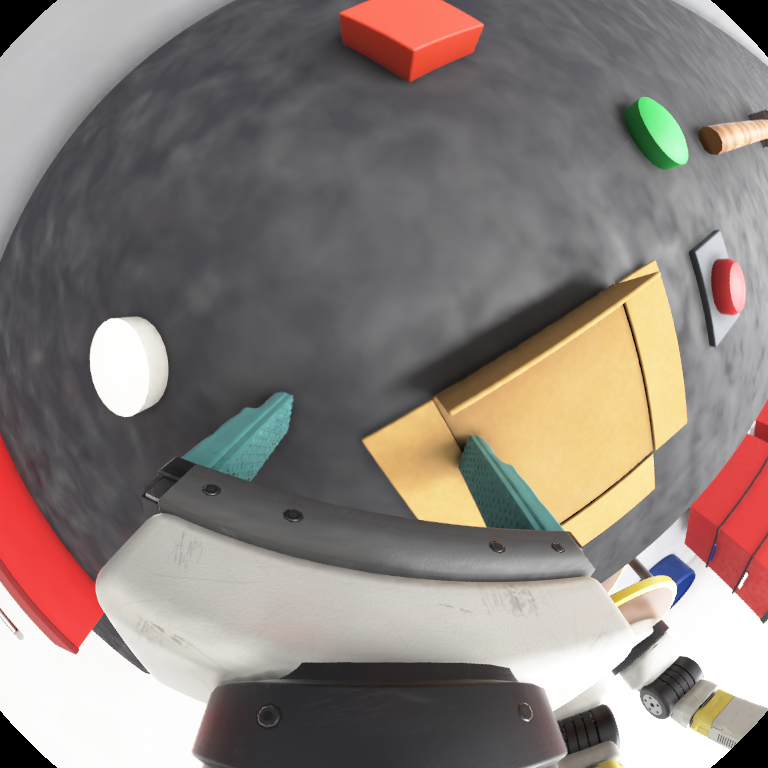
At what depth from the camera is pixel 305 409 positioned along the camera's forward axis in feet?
0.605

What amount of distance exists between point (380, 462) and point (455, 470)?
0.163ft

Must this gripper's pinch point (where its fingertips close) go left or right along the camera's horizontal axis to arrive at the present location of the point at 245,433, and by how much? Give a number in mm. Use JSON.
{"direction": "left", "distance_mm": 53}

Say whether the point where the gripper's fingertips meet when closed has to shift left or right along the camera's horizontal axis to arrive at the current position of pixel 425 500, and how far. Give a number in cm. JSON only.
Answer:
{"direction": "right", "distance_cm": 3.1}

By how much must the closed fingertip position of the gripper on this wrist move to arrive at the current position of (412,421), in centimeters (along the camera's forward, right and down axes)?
(-0.2, 2.0, -0.8)

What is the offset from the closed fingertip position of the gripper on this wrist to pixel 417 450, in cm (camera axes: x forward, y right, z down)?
(0.3, 2.4, 1.1)

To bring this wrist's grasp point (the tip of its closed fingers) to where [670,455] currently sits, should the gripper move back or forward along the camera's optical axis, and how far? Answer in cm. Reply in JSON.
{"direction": "forward", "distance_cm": 2.0}

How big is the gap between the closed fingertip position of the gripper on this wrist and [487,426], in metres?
0.070

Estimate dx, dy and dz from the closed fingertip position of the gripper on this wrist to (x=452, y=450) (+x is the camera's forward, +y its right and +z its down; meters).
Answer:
(0.003, 0.047, 0.012)

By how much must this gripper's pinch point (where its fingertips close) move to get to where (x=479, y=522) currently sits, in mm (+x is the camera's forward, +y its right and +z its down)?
(18, 74, 72)

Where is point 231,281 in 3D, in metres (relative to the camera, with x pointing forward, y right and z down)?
(0.165, -0.094, -0.064)

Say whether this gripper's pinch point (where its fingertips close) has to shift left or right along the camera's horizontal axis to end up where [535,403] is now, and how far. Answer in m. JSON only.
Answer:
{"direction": "right", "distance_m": 0.103}

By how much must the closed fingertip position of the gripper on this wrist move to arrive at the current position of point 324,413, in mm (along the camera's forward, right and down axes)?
(2, -34, -12)

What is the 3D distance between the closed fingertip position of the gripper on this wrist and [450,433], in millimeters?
44

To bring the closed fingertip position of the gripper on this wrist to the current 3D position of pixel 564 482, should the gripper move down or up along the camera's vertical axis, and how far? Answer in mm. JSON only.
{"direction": "down", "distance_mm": 46}

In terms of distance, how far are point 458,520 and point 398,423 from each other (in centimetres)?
8.9

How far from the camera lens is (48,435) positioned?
189mm

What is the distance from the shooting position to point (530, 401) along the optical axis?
0.183 m

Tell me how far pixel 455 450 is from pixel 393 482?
45 millimetres

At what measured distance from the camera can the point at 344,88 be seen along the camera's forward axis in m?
0.134
